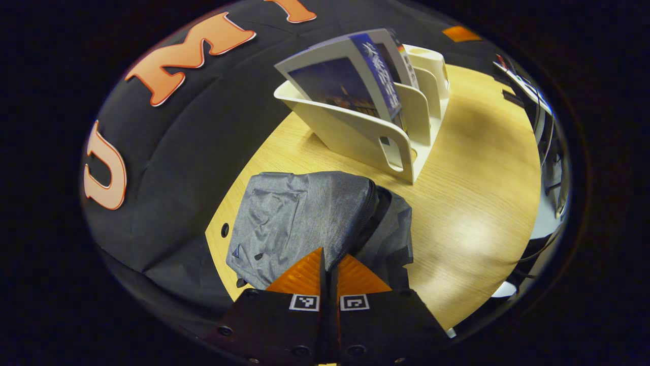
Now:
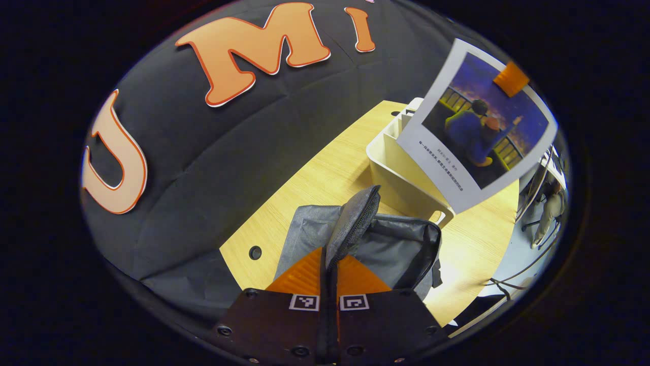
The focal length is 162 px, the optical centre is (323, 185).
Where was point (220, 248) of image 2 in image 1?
[205, 232]
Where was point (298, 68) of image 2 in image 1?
[223, 54]
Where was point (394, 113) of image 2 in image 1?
hidden
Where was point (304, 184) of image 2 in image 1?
[264, 154]
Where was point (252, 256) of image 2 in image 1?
[223, 234]
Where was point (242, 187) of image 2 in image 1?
[204, 166]
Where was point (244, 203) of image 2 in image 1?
[211, 182]
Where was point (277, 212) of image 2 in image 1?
[242, 186]
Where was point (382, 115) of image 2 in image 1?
hidden
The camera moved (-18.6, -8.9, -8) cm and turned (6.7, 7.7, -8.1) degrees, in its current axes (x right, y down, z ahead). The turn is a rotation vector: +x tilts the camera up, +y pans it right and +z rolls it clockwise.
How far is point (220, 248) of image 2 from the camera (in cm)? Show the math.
Same point in image 1: (205, 232)
Lens distortion: too large to triangulate
Estimated depth ≈ 52.9 cm
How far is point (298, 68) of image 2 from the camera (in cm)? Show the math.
Same point in image 1: (223, 54)
Lens distortion: too large to triangulate
Estimated depth ≈ 32.7 cm
